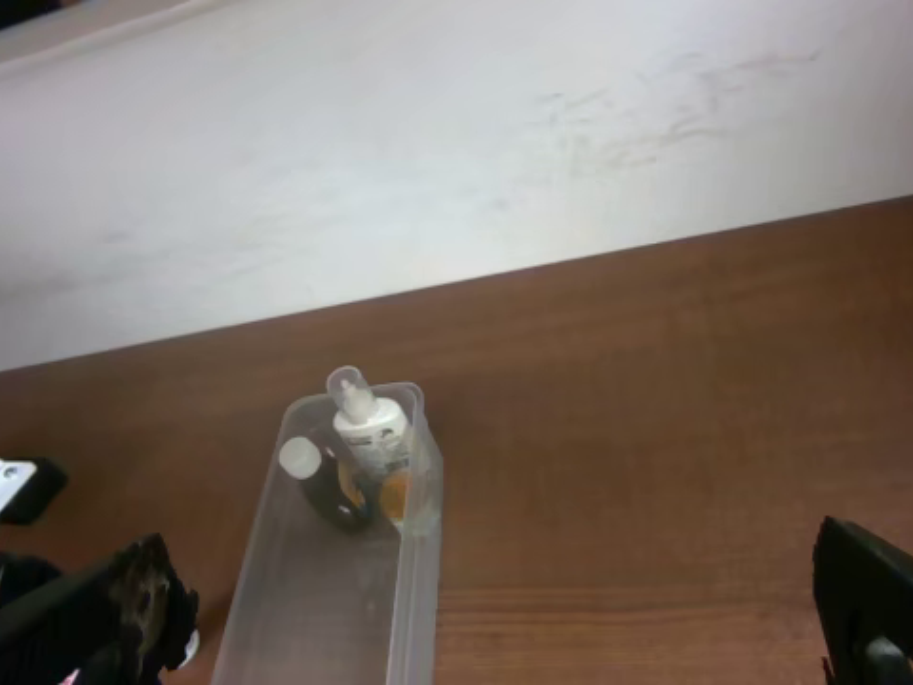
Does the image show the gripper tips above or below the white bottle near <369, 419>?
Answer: below
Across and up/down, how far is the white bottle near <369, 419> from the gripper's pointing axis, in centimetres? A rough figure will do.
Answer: 9 to the left, 21 down
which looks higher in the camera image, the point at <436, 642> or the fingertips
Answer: the fingertips
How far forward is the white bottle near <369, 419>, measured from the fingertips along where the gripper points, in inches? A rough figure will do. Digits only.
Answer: 15
